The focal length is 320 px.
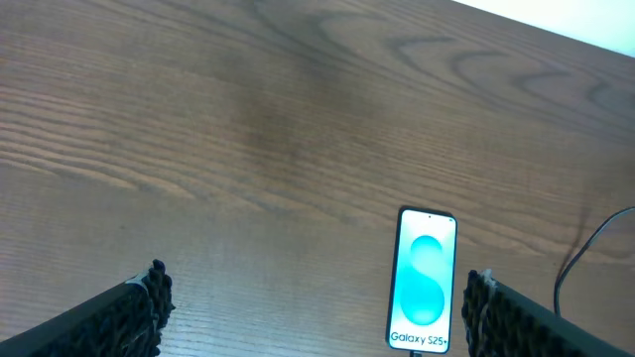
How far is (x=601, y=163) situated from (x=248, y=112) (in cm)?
51.8

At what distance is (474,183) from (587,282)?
20.8 cm

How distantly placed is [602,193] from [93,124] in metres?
0.670

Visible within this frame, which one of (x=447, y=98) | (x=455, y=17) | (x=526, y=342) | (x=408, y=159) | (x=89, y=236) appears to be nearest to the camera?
(x=526, y=342)

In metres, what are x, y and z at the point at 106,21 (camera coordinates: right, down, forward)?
(-0.242, -0.178, 0.361)

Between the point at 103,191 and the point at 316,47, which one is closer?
the point at 103,191

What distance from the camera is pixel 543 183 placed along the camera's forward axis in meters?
0.448

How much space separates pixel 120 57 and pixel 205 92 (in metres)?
0.100

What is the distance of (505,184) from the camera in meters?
0.433

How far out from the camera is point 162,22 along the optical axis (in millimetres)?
374

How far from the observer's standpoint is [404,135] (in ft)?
1.360

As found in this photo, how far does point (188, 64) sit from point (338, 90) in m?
0.181

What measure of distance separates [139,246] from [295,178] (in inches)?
6.93

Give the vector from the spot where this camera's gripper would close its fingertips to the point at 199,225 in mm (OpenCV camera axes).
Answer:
(-127, 16, 247)

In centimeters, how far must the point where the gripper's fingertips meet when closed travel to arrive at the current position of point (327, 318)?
28.3

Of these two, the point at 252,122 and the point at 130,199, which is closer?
the point at 130,199

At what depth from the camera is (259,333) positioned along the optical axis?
334mm

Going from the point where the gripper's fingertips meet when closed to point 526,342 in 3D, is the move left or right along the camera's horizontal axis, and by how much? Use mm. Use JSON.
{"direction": "right", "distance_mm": 49}

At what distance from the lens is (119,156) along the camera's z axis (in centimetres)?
33.7

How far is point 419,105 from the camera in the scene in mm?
428

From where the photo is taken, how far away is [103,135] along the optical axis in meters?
0.338

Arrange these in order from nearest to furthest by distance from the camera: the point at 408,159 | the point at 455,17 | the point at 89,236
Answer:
the point at 89,236 → the point at 408,159 → the point at 455,17

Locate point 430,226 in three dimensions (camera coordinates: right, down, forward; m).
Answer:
(0.133, 0.058, 0.392)

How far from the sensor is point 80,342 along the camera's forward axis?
65 millimetres

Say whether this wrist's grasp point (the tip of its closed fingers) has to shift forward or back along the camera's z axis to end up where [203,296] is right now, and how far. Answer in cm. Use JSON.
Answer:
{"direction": "forward", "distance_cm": 23.4}

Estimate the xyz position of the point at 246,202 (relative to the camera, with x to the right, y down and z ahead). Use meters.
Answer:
(-0.082, 0.027, 0.356)

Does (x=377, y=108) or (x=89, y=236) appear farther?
(x=377, y=108)
